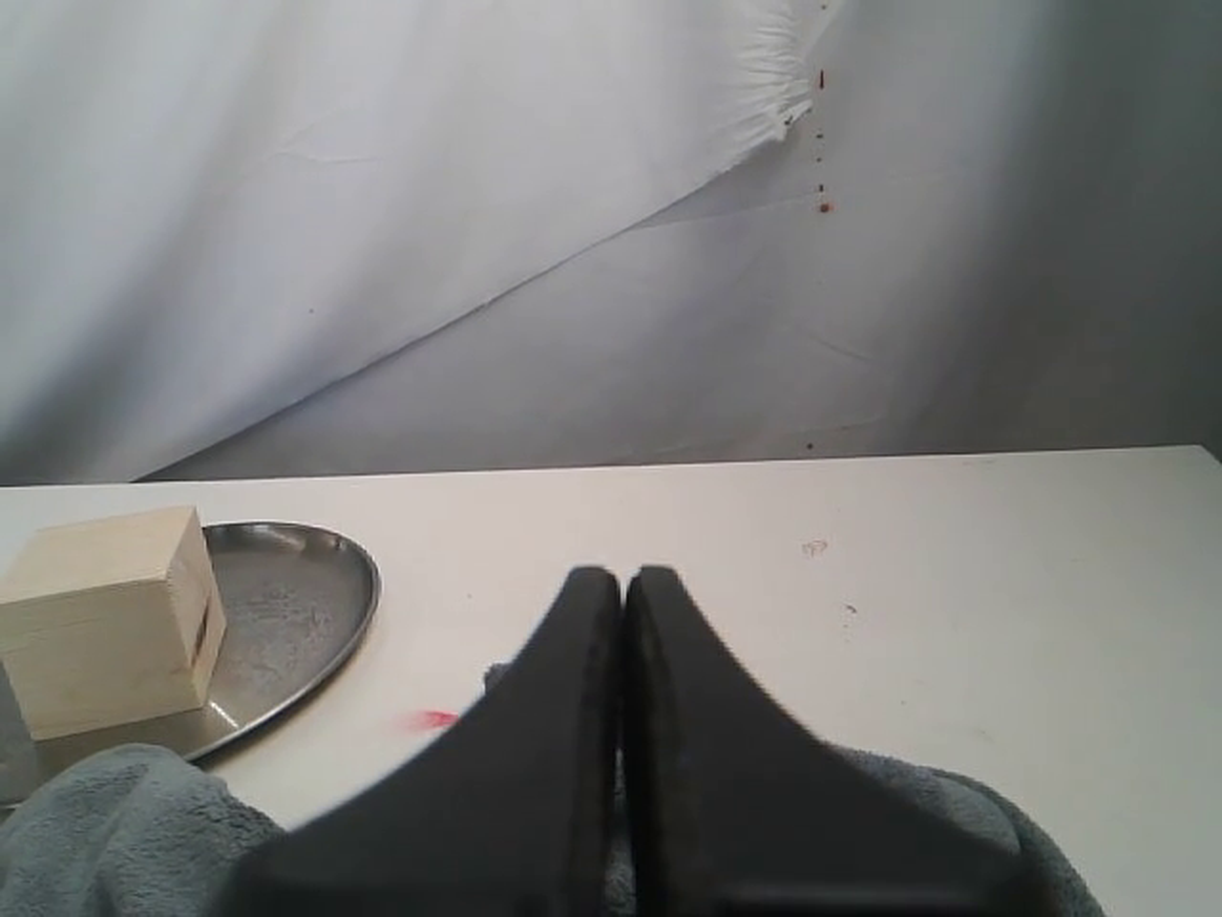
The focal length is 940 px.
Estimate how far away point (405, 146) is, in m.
0.915
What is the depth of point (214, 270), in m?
0.961
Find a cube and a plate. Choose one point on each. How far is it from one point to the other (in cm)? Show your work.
Cube: pixel (111, 616), depth ≈ 45.7 cm
Plate: pixel (298, 583), depth ≈ 59.3 cm
Offset across the image ≈ 4.5 cm
Depth offset = 59.3 − 45.7 = 13.6 cm
Straight-line distance = √(offset across the image² + depth offset²) = √(4.5² + 13.6²) = 14.3 cm
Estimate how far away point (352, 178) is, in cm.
92.6
